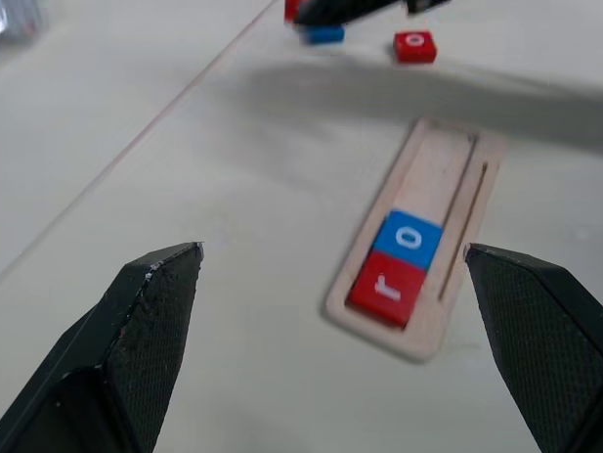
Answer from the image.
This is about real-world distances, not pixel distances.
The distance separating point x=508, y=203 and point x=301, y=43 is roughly 19.7 cm.
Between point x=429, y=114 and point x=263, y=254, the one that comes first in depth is point x=263, y=254.
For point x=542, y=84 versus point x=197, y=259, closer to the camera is point x=197, y=259.
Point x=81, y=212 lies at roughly 22.0 cm from the camera.
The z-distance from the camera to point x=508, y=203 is 22.5 cm.
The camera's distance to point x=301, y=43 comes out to 30.6 cm.
